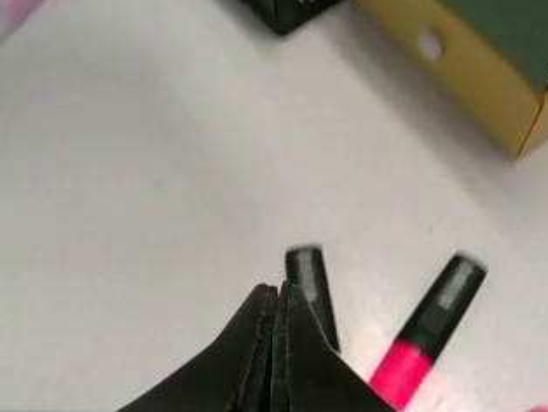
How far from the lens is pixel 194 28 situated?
0.543m

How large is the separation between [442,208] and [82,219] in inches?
9.59

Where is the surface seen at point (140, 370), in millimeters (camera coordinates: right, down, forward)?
(-81, 101, 420)

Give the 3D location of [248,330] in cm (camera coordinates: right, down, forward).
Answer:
(-0.4, 2.1, 11.4)

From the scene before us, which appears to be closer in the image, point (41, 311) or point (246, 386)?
point (246, 386)

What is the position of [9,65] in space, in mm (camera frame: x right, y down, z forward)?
(-203, -108, 539)

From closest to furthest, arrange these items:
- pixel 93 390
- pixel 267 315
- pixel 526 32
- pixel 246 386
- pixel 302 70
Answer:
pixel 246 386 → pixel 267 315 → pixel 526 32 → pixel 93 390 → pixel 302 70

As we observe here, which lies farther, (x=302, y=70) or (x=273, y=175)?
(x=302, y=70)

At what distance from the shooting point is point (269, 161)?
48.2 centimetres

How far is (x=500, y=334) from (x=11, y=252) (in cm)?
32.3

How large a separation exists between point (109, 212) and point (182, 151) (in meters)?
0.067

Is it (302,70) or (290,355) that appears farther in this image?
(302,70)

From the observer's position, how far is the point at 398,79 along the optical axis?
0.506 m

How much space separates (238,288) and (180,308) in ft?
0.126

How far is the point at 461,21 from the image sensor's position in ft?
1.406

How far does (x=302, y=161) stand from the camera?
480 mm

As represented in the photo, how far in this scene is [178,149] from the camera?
19.39 inches

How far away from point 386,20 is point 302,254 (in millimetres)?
193

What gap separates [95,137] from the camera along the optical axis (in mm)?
503

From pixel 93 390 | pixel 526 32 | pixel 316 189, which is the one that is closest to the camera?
pixel 526 32

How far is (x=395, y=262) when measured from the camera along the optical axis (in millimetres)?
440

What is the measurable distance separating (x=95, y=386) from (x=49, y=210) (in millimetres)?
130

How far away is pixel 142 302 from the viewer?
0.441 m
